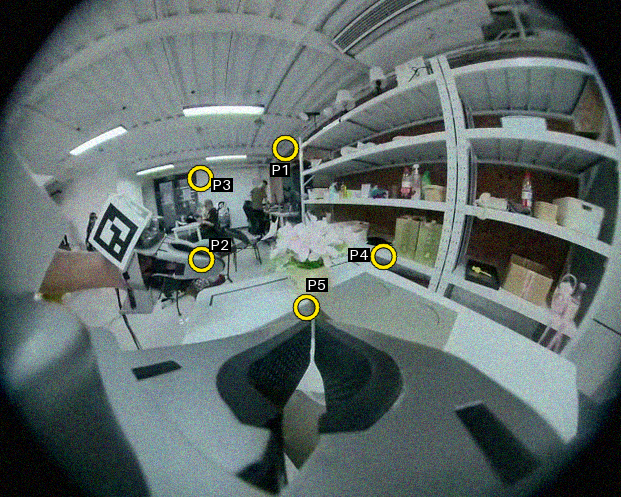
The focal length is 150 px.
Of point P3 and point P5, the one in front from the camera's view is point P5.
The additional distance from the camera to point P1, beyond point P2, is 143.5 inches.
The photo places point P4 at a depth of 45.2 inches.
